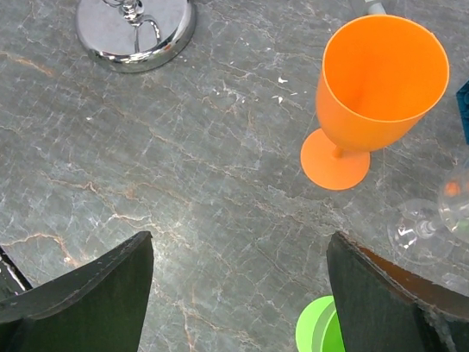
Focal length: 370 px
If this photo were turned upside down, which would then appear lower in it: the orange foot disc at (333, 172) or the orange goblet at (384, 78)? the orange goblet
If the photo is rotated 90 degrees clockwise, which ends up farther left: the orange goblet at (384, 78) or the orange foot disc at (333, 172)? the orange foot disc
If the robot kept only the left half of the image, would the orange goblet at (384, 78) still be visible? no
